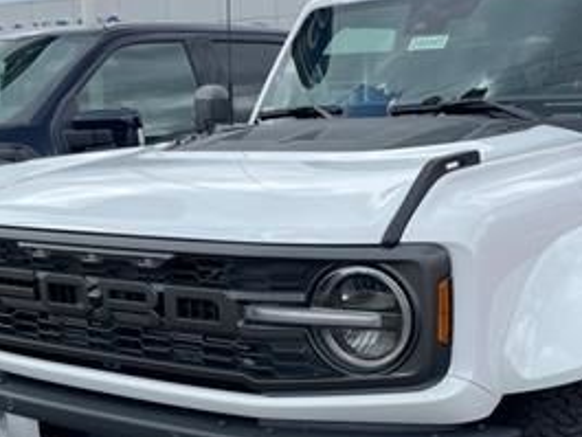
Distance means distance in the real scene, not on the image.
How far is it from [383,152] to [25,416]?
1.10 meters

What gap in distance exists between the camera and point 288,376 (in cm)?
227

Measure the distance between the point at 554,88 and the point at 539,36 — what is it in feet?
0.75

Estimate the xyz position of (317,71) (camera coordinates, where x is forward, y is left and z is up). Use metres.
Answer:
(4.01, -0.10, 0.53)

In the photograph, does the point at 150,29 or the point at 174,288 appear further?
the point at 150,29

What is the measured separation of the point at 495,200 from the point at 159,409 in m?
0.89

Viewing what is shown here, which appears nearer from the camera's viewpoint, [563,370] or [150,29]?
[563,370]

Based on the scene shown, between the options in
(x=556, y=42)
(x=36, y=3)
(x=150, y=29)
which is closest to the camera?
(x=556, y=42)

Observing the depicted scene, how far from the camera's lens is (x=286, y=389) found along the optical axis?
2.27m

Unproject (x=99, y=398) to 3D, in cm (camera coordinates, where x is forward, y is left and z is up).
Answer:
(261, 46, -44)

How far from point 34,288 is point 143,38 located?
294 cm

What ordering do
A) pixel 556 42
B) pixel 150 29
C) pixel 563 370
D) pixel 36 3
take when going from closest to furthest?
pixel 563 370
pixel 556 42
pixel 150 29
pixel 36 3

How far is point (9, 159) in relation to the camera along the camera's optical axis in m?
4.46

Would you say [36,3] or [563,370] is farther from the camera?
[36,3]

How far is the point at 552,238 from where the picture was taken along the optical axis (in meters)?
2.40

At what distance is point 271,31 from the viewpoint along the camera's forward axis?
6.39 metres

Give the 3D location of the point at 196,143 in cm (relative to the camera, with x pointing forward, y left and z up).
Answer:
(330, 28, 22)

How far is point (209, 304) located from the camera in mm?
2333

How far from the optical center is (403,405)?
2.14 metres

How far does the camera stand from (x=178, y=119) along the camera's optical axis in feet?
18.1

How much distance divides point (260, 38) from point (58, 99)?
5.13ft

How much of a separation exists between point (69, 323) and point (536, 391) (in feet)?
3.67

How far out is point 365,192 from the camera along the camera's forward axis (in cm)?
227
